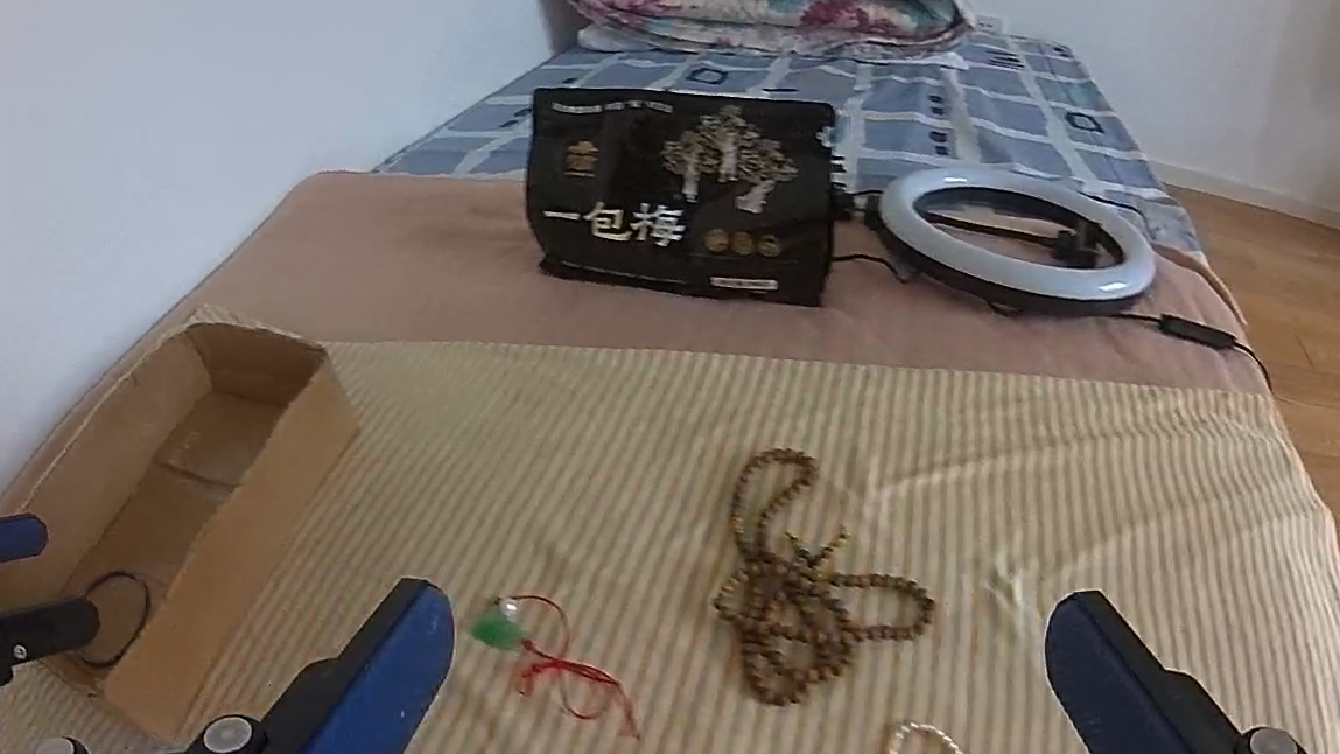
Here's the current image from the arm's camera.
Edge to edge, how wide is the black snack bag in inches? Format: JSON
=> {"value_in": 5.8}
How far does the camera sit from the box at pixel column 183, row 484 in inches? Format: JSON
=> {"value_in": 14.6}
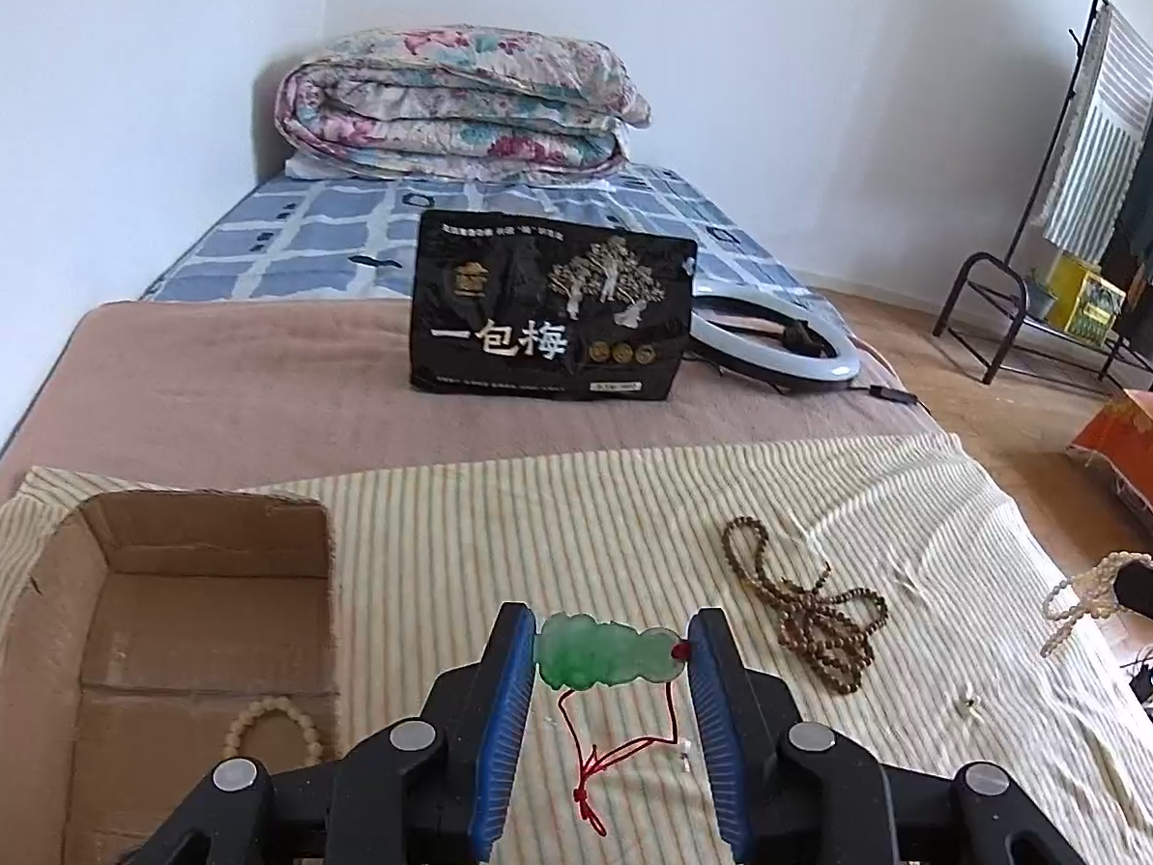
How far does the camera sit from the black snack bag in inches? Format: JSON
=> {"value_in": 18.4}
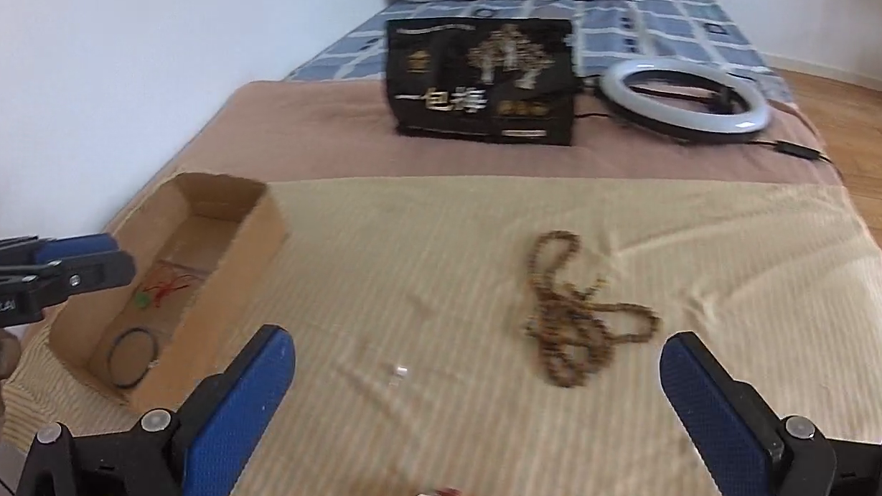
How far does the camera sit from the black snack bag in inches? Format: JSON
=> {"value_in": 20.4}
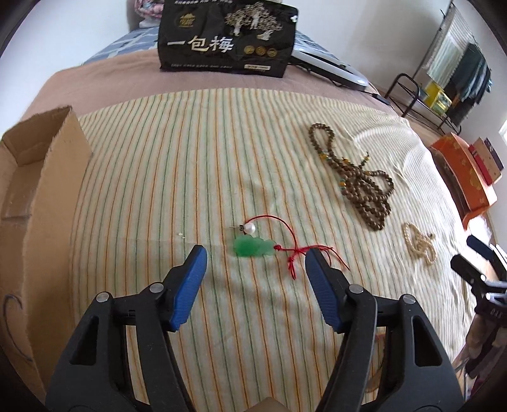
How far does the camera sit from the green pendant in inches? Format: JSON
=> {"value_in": 5.5}
